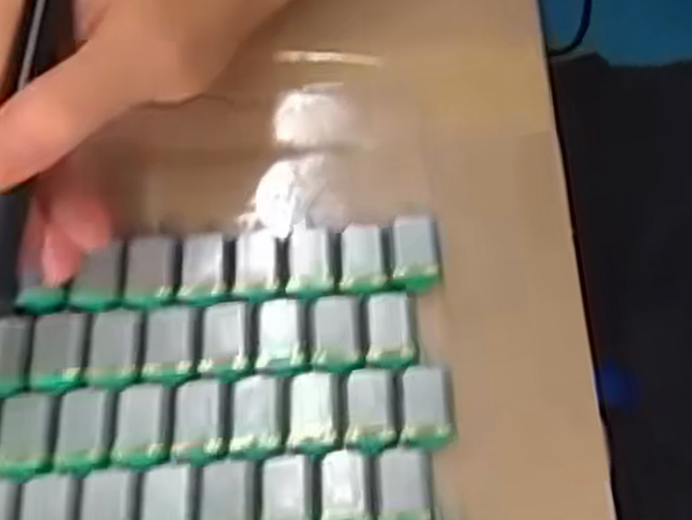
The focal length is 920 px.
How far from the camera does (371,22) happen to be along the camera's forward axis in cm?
39.9

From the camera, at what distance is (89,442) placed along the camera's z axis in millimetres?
335

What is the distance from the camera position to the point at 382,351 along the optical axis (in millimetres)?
338

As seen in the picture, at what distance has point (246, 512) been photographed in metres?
0.323

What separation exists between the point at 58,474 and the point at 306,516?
0.085 m

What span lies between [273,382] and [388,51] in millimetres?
153

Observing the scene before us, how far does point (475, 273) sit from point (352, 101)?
89 millimetres

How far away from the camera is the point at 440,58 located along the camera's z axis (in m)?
0.402

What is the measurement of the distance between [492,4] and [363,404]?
0.634 feet

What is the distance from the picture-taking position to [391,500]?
32.2 cm

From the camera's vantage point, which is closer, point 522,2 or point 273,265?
point 273,265

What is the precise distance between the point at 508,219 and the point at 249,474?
0.142 metres

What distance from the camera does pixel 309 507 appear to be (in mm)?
323

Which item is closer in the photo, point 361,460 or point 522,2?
point 361,460

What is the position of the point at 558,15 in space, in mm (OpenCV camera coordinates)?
(158, -181, 655)

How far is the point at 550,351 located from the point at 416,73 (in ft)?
0.435

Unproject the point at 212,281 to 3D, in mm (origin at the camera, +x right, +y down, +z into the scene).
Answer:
(-48, 7, 350)

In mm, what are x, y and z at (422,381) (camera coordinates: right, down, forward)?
(28, 42, 333)

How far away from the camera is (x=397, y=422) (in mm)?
329

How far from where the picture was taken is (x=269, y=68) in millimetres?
395
